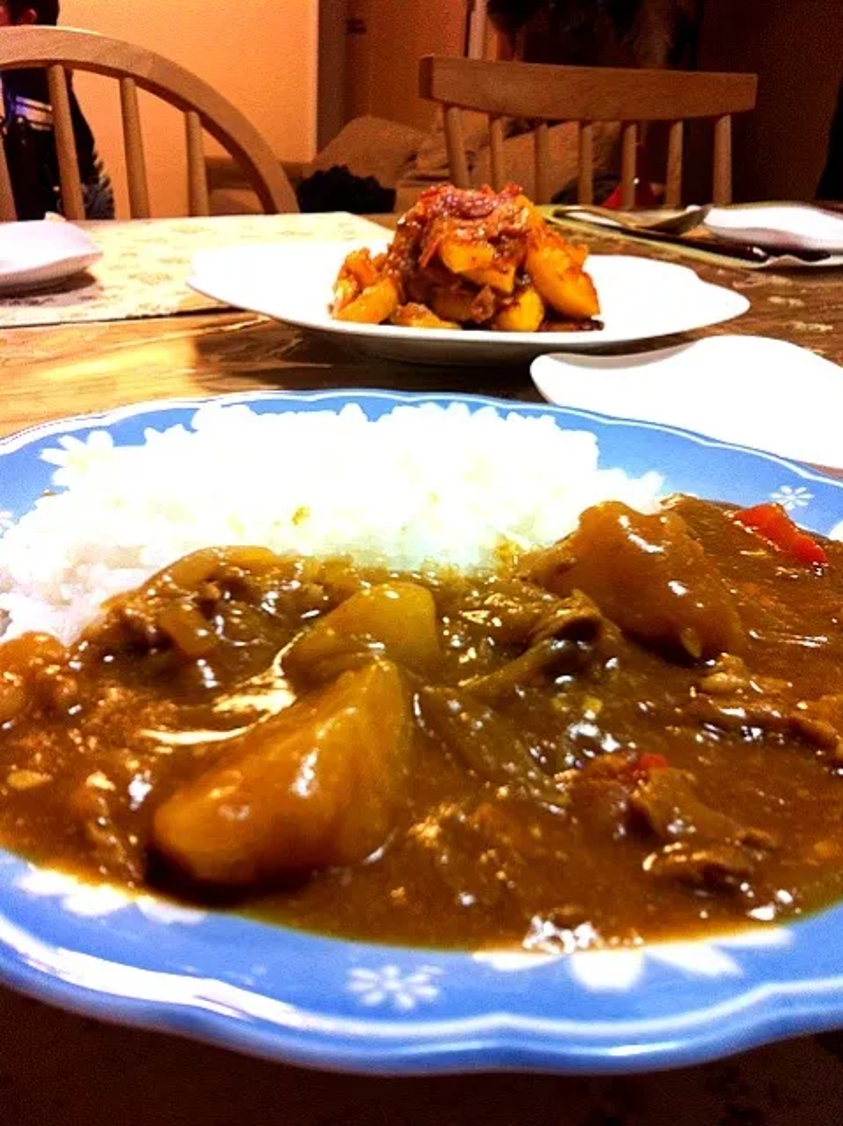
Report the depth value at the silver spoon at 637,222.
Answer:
111.5 cm.
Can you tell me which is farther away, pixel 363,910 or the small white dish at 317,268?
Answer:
The small white dish at 317,268.
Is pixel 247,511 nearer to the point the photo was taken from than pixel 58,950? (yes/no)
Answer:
No.
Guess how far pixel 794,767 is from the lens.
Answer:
51.3 cm.
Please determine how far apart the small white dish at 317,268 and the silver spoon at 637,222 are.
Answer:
32.4 cm.
